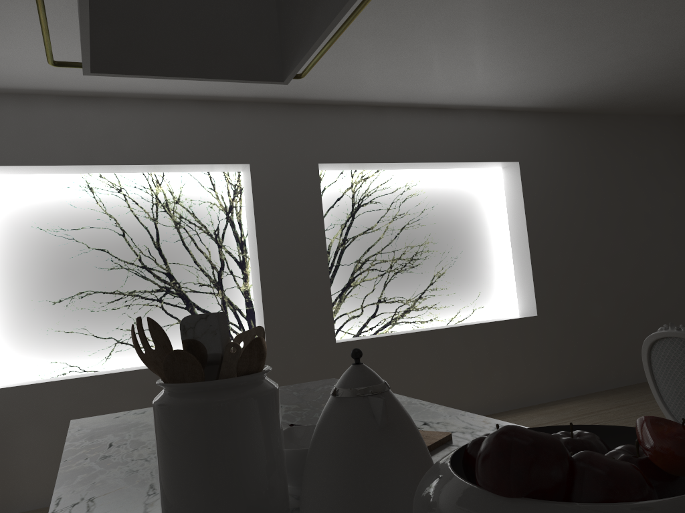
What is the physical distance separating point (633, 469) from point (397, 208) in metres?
4.47

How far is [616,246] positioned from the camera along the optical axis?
16.9ft

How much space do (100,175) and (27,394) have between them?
1.48 meters

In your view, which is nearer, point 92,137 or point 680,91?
point 92,137

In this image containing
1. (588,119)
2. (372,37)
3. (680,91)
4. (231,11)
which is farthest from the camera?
(588,119)

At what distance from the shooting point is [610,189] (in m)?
5.21

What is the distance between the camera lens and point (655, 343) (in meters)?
1.94

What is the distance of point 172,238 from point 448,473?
3.89 metres

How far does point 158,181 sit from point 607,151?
12.5 ft

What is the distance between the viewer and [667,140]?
554 centimetres

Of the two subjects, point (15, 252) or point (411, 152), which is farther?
point (411, 152)

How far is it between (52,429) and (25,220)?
52.9 inches

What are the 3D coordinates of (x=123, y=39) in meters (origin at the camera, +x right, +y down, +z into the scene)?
(-0.42, -0.42, 1.14)

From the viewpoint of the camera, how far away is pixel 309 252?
4.08m

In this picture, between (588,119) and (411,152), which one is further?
(588,119)

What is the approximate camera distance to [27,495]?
3301 millimetres

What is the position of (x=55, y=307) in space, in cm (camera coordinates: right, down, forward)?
(-185, 33, 381)

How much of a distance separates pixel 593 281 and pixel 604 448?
491cm

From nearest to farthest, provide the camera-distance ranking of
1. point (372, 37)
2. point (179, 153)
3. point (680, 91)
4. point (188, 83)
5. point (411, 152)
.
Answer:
point (372, 37), point (188, 83), point (179, 153), point (411, 152), point (680, 91)

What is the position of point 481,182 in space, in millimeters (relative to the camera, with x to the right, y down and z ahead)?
(1212, -645, 5180)

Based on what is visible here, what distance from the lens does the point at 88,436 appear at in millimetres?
1533

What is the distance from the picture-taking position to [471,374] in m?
4.48

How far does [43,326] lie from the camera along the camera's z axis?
3.77 metres
